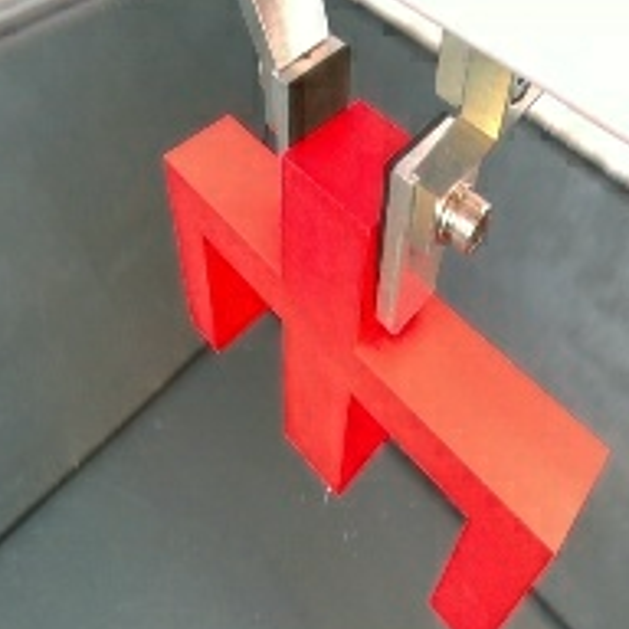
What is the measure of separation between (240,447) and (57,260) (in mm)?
168

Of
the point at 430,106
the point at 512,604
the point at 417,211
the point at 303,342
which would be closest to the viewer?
the point at 417,211

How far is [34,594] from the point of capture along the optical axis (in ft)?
1.102

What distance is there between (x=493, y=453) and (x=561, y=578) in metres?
0.269

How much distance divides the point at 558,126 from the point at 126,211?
31.1cm

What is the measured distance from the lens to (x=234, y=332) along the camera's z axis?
0.239 m

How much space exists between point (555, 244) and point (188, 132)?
0.938ft

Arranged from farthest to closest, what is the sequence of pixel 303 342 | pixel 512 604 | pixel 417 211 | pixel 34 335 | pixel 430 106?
pixel 430 106, pixel 34 335, pixel 303 342, pixel 512 604, pixel 417 211

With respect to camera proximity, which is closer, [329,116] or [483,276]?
[329,116]

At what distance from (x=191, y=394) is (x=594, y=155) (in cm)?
32.0

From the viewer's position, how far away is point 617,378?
0.325 meters

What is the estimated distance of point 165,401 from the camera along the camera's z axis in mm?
416

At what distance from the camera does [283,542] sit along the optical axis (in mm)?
364

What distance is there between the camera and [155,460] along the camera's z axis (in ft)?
1.278

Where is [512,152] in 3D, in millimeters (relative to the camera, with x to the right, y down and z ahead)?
(133, -81, 345)

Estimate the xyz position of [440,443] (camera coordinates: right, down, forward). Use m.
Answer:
(0.034, 0.026, 0.135)

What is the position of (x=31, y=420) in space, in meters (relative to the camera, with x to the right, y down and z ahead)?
(-0.199, 0.056, 0.358)

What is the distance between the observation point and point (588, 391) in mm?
334

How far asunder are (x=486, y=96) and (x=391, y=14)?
0.335 metres

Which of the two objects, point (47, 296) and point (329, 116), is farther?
point (47, 296)

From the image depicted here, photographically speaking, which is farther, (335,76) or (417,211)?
(335,76)

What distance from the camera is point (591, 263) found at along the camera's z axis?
32.8 centimetres

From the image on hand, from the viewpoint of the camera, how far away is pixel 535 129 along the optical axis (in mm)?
338
